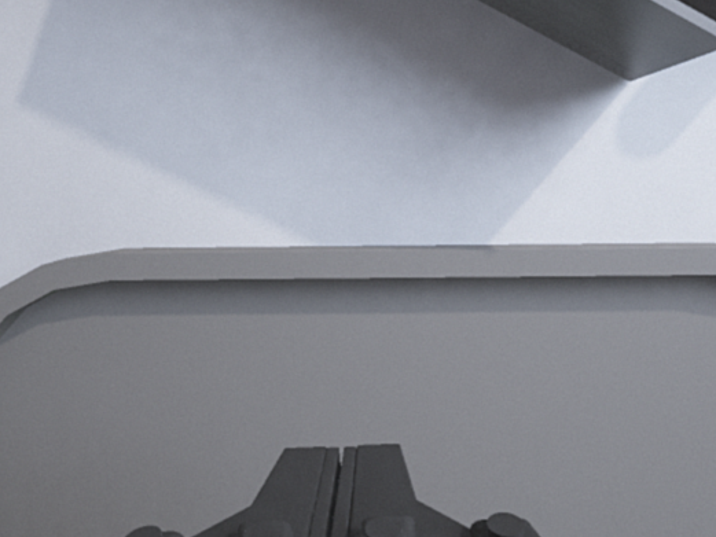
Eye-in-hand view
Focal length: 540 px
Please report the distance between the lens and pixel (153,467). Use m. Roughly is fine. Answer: ~0.18 meters
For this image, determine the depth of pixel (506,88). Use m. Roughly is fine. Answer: ~0.15 meters
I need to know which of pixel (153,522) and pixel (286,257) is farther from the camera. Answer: pixel (153,522)
